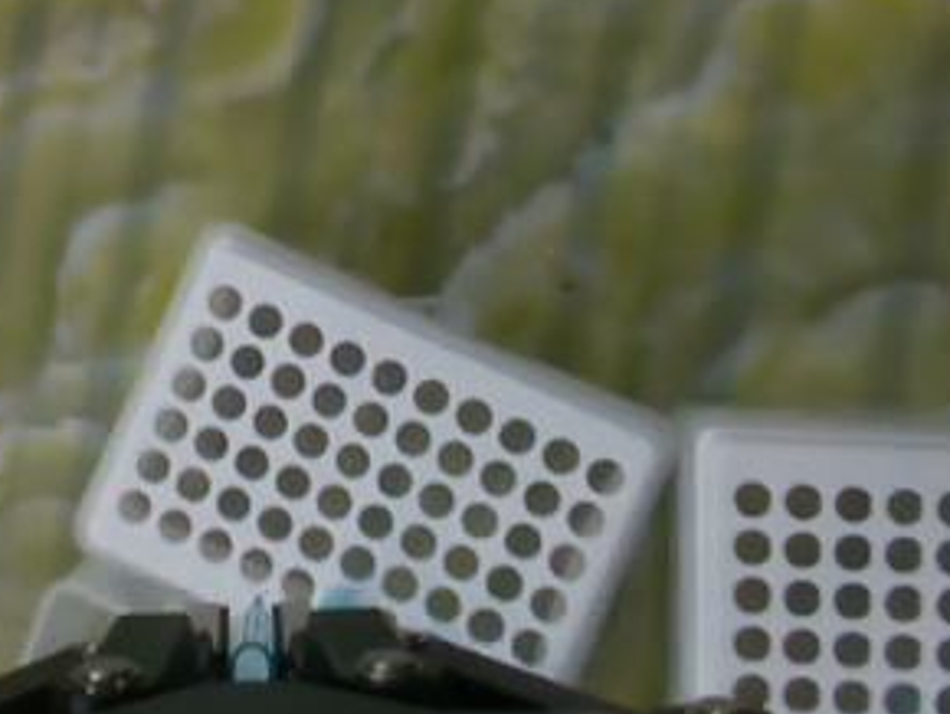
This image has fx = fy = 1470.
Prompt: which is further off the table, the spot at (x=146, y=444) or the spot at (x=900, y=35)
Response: The spot at (x=146, y=444)

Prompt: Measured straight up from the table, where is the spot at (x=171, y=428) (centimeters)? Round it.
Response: 6 centimeters

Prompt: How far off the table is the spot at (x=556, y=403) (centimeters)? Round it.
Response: 6 centimeters

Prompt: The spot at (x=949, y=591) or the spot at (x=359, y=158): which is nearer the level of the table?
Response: The spot at (x=359, y=158)

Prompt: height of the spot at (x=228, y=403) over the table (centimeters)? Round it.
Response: 5 centimeters

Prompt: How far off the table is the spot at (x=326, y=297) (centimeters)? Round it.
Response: 6 centimeters

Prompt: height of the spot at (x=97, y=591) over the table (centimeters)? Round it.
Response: 4 centimeters

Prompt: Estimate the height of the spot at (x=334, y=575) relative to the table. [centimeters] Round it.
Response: 6 centimeters

